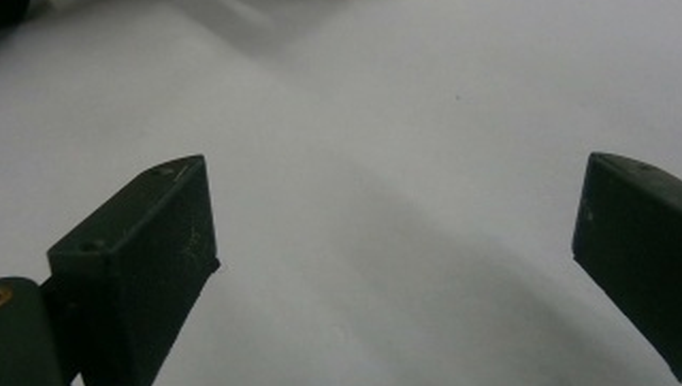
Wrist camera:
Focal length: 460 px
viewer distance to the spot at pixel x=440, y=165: 14.8cm
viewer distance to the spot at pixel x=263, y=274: 14.6cm
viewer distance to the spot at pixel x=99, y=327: 7.1cm
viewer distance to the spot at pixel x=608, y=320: 11.2cm
